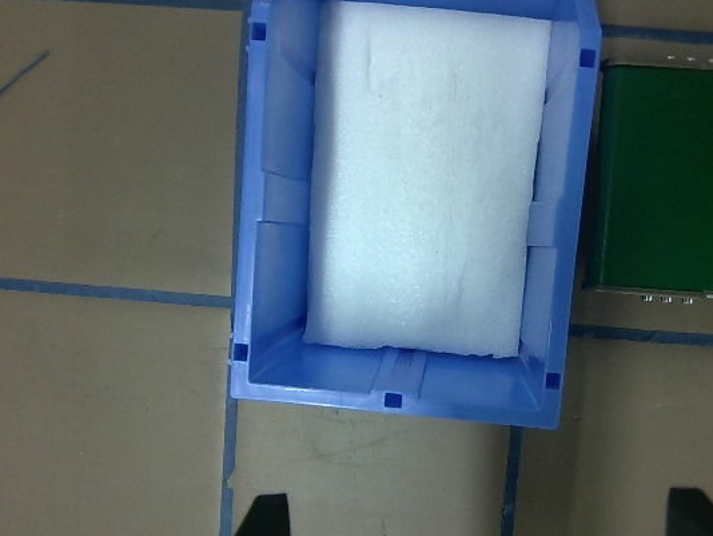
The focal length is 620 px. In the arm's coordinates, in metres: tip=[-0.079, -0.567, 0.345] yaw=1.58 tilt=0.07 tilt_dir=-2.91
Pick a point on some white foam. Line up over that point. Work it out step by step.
White foam: pixel (429, 95)
Spot straight below the gripper: (452, 342)
Error right in the image ≈ -0.014 m
Error up in the image ≈ 0.187 m
Image right, in the arm's axes = (cos(yaw), sin(yaw)) = (cos(1.58), sin(1.58)) = (-0.009, 1.000)
Image up, in the arm's axes = (-sin(yaw), cos(yaw)) = (-1.000, -0.009)
Move = error right * image right + error up * image up = -0.014 * (-0.009, 1.000) + 0.187 * (-1.000, -0.009) = (-0.187, -0.016) m
Goal = tip + move = (-0.079, -0.567) + (-0.187, -0.016) = (-0.266, -0.583) m
Length of the move = sqrt((-0.187)^2 + (-0.016)^2) = 0.188 m
Lined up to begin with (within 0.02 m)? 0.188 >= 0.02, so no
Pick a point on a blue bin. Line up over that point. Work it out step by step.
Blue bin: pixel (275, 366)
Spot straight below the gripper: (452, 342)
Error right in the image ≈ -0.120 m
Error up in the image ≈ -0.005 m
Image right, in the arm's axes = (cos(yaw), sin(yaw)) = (cos(1.58), sin(1.58)) = (-0.009, 1.000)
Image up, in the arm's axes = (-sin(yaw), cos(yaw)) = (-1.000, -0.009)
Move = error right * image right + error up * image up = -0.120 * (-0.009, 1.000) + (-0.005) * (-1.000, -0.009) = (0.006, -0.120) m
Goal = tip + move = (-0.079, -0.567) + (0.006, -0.120) = (-0.073, -0.687) m
Length of the move = sqrt(0.006^2 + (-0.120)^2) = 0.120 m
Lined up to begin with (within 0.02 m)? 0.120 >= 0.02, so no
